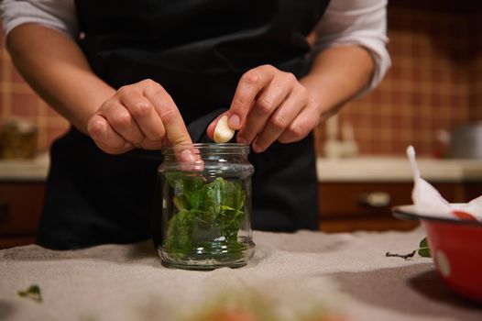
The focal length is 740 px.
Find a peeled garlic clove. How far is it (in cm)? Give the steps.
Position in the image: (223, 131)
Edges: (223, 142), (224, 115)
Size in the image = √((224 − 223)² + (142 − 115)²) = 27 px
Actual size ≈ 2.5 cm
Distance from the camera = focal length × actual size / size in the image = 740 × 2.5 / 27 = 68.5 cm
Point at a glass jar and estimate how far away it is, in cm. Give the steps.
Position in the image: (206, 206)
Edges: (204, 269), (207, 143)
Size in the image = √((207 − 204)² + (269 − 143)²) = 126 px
Actual size ≈ 10.8 cm
Distance from the camera = focal length × actual size / size in the image = 740 × 10.8 / 126 = 63.4 cm
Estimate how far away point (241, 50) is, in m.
0.820
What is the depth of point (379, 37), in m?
0.921
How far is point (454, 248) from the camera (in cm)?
53.1
